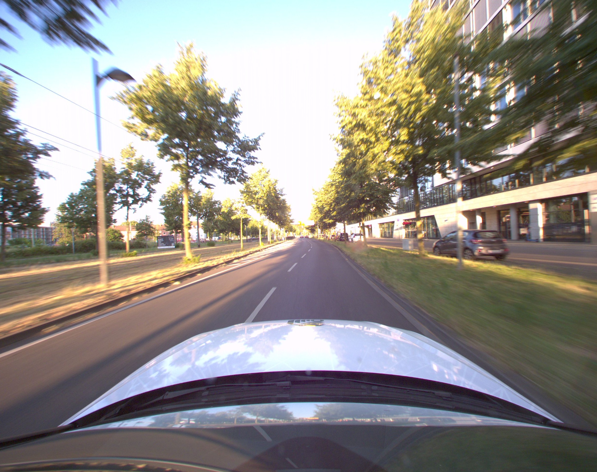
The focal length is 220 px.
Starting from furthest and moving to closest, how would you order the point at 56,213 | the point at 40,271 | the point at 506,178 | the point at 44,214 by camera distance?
the point at 56,213
the point at 44,214
the point at 506,178
the point at 40,271

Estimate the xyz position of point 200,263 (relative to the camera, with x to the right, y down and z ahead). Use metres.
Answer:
(-5.15, 1.42, 11.22)

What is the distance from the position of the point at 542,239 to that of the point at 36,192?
157 ft

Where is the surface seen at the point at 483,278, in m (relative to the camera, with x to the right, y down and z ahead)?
(4.56, 1.09, 5.63)

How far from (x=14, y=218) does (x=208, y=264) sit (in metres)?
27.0

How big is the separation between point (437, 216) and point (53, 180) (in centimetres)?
3894

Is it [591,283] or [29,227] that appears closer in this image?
[591,283]

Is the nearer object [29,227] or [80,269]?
[80,269]

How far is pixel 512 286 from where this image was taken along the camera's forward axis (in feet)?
15.6

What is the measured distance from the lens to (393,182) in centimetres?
2072

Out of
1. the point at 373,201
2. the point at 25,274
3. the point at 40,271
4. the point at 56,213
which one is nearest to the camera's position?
the point at 25,274

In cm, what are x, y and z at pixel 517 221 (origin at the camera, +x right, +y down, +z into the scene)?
(2003, -120, 2083)

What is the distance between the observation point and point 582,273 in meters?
6.55

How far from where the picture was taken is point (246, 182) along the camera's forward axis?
13004mm

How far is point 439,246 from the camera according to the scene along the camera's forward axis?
1285cm

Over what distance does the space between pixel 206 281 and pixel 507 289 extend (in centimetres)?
806

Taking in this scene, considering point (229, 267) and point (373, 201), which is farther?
point (373, 201)

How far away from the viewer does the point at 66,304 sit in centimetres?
449

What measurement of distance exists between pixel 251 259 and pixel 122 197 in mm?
17907

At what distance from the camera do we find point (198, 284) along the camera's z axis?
7.07 metres

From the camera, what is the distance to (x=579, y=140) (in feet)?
13.9

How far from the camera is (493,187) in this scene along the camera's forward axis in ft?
73.4

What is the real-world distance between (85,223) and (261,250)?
26842 mm
